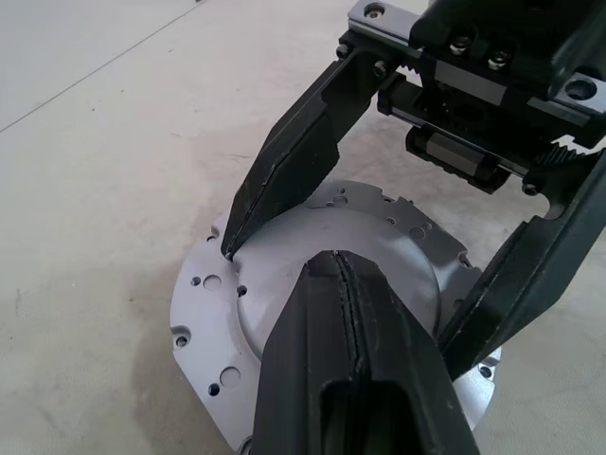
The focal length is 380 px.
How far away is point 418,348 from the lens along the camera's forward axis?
0.062 meters

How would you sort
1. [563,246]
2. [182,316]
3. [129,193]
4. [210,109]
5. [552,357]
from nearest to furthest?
[563,246]
[182,316]
[552,357]
[129,193]
[210,109]

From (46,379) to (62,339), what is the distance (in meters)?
0.015

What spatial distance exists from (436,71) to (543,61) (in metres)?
0.026

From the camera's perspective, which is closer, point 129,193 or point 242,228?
point 242,228

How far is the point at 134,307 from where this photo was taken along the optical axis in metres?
0.150

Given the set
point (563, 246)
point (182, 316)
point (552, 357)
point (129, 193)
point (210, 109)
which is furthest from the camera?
point (210, 109)

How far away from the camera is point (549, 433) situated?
0.118m

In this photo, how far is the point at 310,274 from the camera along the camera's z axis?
7.7cm

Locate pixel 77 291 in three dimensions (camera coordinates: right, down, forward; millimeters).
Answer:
(-97, 26, 157)

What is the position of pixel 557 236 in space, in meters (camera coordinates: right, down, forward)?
(0.058, 0.001, 0.085)

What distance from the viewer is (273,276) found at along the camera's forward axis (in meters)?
0.113

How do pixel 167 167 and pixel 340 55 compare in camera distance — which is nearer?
pixel 340 55

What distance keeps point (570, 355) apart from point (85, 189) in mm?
232

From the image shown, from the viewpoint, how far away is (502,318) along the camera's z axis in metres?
0.080

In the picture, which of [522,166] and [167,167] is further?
[167,167]

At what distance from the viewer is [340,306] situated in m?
0.067

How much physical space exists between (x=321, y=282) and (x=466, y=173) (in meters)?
0.074

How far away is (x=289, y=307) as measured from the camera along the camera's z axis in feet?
0.242

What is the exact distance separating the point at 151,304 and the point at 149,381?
1.22 inches

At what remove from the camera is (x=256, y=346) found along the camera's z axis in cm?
10.0

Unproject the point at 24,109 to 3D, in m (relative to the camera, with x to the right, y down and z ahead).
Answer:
(-0.191, -0.082, 0.249)
